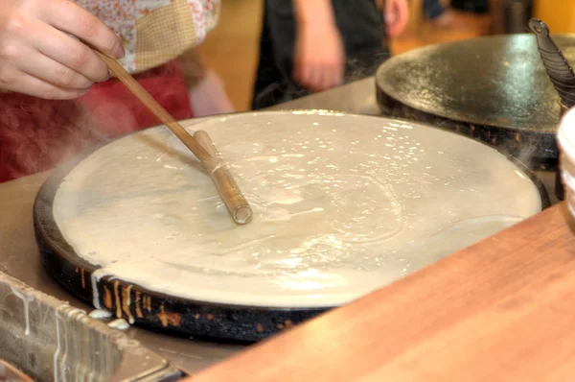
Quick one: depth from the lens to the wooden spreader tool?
About 0.958 meters from the camera.
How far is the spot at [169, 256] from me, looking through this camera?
It's 0.814 meters away.
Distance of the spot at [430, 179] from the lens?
Looks like 0.931 meters.
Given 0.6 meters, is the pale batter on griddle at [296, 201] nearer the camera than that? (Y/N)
N
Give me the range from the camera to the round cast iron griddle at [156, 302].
Close to 0.764 meters.
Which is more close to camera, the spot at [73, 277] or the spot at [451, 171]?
The spot at [73, 277], it seems.
